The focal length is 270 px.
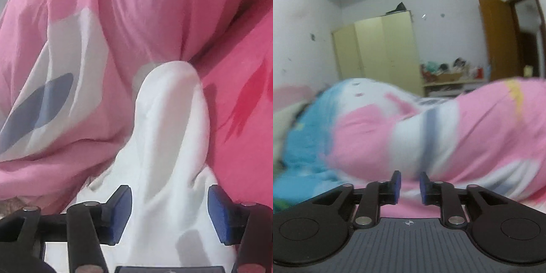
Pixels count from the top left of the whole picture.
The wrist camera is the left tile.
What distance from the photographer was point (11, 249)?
0.067 metres

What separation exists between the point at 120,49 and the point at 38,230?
0.294 m

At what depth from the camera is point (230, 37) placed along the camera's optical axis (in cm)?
32.4

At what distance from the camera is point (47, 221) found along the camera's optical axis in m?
0.090

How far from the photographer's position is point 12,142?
0.465 meters

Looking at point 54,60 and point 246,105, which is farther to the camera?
point 54,60

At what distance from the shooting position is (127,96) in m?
0.385

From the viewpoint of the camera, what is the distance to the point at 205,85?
315mm

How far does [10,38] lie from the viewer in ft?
1.393

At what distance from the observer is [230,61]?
293 millimetres

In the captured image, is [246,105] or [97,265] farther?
[246,105]

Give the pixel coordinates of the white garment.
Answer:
(169, 146)

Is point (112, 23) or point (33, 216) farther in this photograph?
point (112, 23)

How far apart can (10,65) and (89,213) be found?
1.393ft

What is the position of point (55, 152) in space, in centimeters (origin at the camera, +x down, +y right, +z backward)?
(2.8, -14.2, -47.1)

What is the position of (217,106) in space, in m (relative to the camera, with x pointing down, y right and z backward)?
(-0.029, 0.079, -0.262)

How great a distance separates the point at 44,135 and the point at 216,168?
1.012ft

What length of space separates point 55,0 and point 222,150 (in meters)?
0.306
